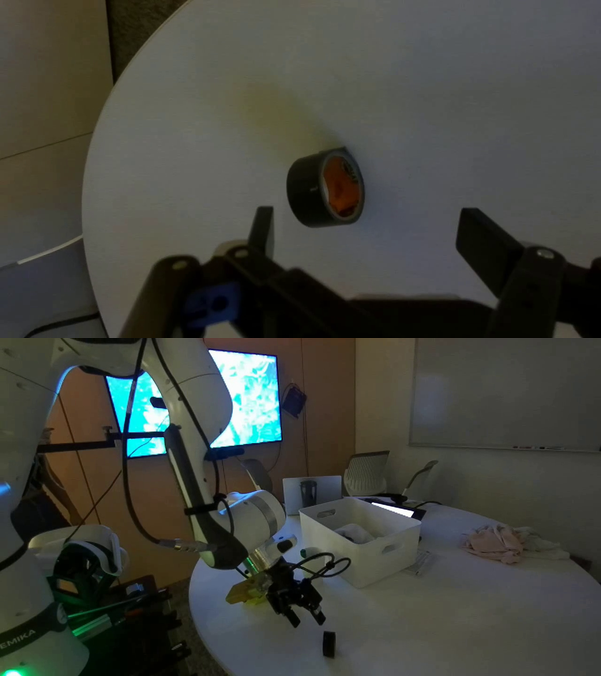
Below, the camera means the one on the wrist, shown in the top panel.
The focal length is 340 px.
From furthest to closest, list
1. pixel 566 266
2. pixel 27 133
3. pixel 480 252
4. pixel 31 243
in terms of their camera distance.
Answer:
pixel 31 243
pixel 27 133
pixel 480 252
pixel 566 266

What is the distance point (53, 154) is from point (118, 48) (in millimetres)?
582

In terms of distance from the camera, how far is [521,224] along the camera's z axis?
183 mm

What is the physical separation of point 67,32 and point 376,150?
1701 millimetres

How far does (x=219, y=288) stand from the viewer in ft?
0.36

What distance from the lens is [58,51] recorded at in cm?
143.9

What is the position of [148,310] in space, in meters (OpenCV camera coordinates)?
(-0.039, 0.036, 0.088)

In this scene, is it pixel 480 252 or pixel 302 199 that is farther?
pixel 302 199

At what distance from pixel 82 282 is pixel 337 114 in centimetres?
94.2

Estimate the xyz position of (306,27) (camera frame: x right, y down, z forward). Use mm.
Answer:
(3, -88, 212)

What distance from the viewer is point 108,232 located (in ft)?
1.75

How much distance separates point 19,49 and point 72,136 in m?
0.42

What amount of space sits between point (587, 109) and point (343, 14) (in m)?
0.13

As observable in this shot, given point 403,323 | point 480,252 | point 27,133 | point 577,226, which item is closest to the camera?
point 403,323

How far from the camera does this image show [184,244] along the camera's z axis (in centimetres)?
40.7

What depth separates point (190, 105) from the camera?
304 mm

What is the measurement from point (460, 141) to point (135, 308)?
0.17 m

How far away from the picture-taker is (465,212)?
0.15 m

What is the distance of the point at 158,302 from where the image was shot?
91 millimetres

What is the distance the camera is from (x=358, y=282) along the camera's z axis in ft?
0.88

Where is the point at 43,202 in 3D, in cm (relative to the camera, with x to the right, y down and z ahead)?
(-121.0, 14.8, 161.5)

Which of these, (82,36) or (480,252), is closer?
(480,252)

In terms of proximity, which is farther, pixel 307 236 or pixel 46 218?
pixel 46 218
